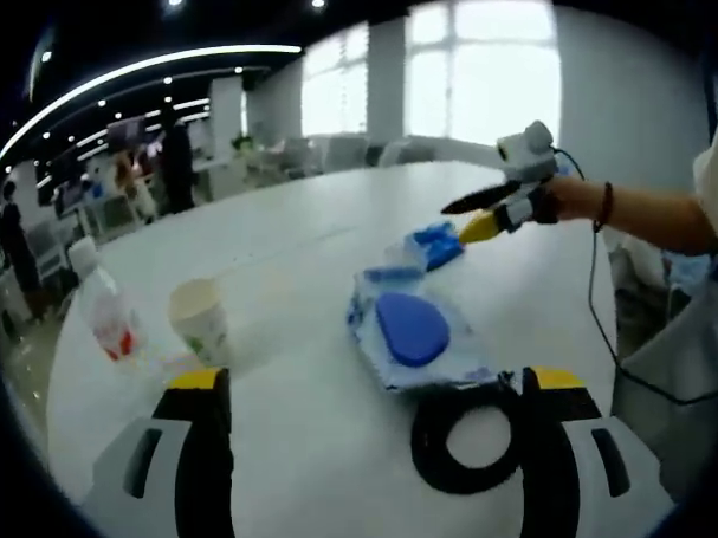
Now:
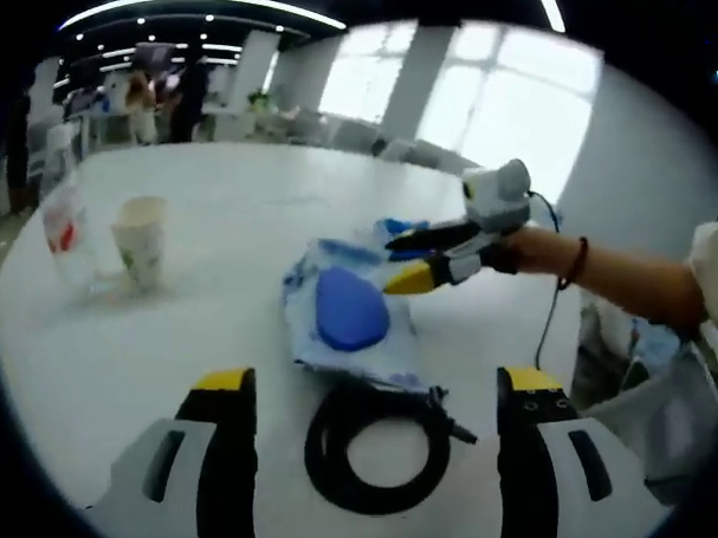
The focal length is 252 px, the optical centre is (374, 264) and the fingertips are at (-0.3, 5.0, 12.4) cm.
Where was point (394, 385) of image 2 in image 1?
[470, 382]
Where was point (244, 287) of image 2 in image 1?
[311, 336]
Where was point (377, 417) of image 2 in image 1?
[465, 411]
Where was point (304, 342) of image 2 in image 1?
[387, 369]
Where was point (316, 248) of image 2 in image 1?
[363, 281]
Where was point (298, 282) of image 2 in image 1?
[359, 317]
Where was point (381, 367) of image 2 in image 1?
[454, 369]
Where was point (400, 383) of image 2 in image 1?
[474, 379]
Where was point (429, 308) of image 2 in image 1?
[478, 302]
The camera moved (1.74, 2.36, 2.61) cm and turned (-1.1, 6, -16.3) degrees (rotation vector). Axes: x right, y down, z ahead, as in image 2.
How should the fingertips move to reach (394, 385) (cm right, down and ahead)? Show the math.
Match in image 1: (470, 382)
Lens distortion: too large to triangulate
Depth ≈ 16.1 cm
Right of the camera ≈ 1.4 cm
Down from the camera ≈ 8.4 cm
Offset = (right, down, depth) - fingertips = (1.4, 8.4, 16.1) - (-0.3, 5.0, 12.4) = (1.7, 3.4, 3.7) cm
Between the fingers? no
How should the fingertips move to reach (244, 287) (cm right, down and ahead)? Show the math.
Match in image 1: (311, 336)
Lens distortion: too large to triangulate
Depth ≈ 23.8 cm
Right of the camera ≈ -13.6 cm
Down from the camera ≈ 2.4 cm
Offset = (right, down, depth) - fingertips = (-13.6, 2.4, 23.8) - (-0.3, 5.0, 12.4) = (-13.3, -2.6, 11.4) cm
Between the fingers? no
